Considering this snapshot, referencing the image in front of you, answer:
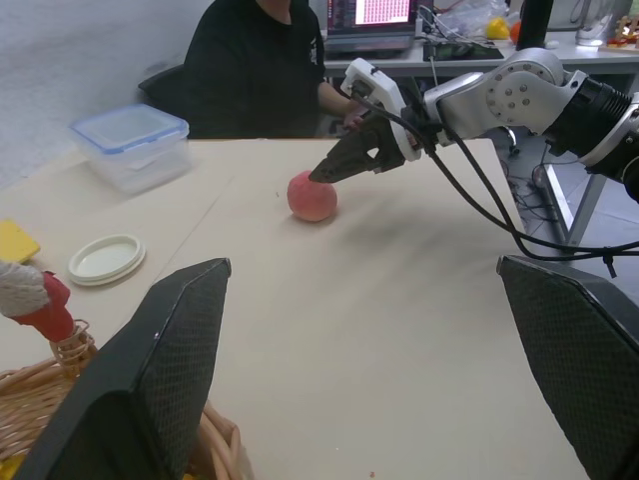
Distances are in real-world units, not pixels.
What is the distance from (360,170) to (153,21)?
75.8cm

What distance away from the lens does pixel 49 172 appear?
2.385ft

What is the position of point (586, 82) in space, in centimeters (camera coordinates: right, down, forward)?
(23.4, -13.8, 33.9)

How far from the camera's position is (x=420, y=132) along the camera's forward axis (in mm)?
392

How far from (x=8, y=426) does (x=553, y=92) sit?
0.488 metres

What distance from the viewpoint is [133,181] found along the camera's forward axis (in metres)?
0.650

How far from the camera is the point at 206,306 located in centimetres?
8.4

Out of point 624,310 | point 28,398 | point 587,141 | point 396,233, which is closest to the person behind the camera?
point 624,310

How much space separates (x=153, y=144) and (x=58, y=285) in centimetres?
50.7

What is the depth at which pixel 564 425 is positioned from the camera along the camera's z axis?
0.076 meters

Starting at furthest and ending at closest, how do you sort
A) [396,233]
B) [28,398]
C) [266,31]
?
[266,31], [396,233], [28,398]

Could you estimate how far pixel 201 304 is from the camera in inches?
3.19

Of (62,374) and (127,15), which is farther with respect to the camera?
(127,15)

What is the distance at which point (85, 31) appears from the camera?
0.770 metres

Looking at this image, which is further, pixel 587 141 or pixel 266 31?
pixel 266 31

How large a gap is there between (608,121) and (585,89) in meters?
0.034

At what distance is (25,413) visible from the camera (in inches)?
10.18

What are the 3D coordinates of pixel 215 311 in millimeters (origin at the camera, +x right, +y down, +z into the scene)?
(-24, 16, 91)

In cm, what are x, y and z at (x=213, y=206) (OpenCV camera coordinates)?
(-15.9, -5.0, 58.4)

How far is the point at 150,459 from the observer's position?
6.1 centimetres

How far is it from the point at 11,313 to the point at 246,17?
3.032ft

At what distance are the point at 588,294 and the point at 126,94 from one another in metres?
0.983
